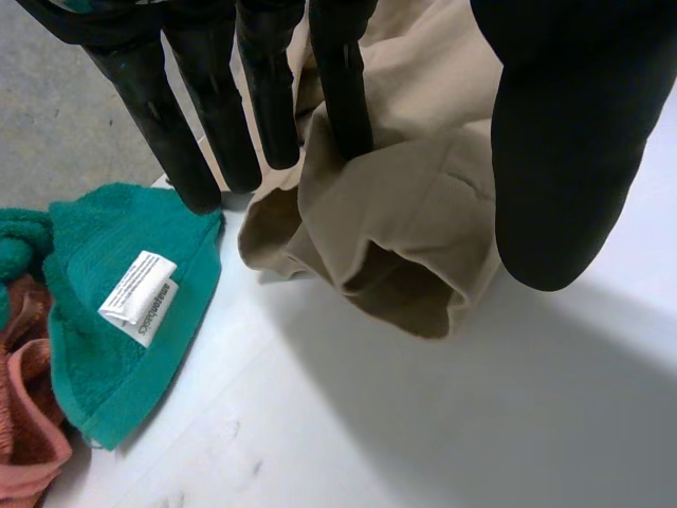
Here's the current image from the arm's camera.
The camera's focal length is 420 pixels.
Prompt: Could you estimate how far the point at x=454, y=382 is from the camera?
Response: 13.2 cm.

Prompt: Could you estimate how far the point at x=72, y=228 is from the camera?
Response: 30.5 cm.

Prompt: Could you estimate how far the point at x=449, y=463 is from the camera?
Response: 11.7 cm.

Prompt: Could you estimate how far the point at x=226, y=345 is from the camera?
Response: 21.3 cm.

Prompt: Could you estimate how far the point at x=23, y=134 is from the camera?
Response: 55.7 cm.

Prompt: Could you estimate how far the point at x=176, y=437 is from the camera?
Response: 19.1 cm.

